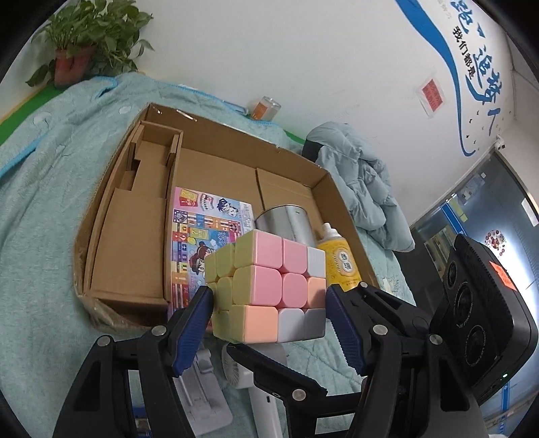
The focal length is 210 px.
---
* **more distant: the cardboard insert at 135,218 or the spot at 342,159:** spot at 342,159
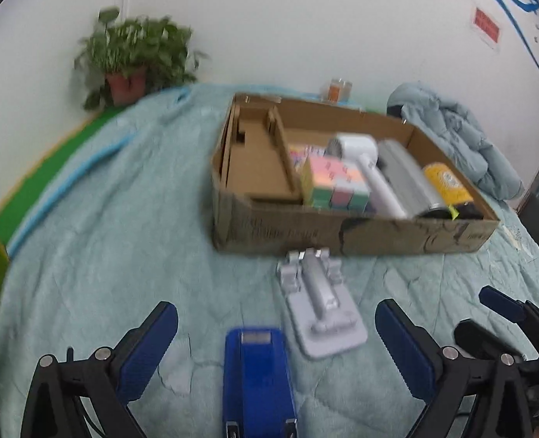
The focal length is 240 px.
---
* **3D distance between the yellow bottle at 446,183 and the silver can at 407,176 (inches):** 3.3
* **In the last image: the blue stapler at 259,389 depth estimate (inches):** 5.2
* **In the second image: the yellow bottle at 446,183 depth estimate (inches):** 11.2
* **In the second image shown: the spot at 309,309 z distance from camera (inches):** 8.2
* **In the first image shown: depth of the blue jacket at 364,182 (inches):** 22.9
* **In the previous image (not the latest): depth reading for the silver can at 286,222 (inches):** 11.1
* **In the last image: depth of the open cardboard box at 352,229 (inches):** 9.4
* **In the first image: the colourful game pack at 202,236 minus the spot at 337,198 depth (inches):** -9.0
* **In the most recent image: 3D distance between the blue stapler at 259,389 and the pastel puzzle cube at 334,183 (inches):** 7.2
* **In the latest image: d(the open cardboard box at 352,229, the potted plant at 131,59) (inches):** 29.1
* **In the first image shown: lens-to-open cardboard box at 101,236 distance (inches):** 6.1
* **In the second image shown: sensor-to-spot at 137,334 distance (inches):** 2.9
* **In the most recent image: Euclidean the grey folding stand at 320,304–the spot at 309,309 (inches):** 0.4
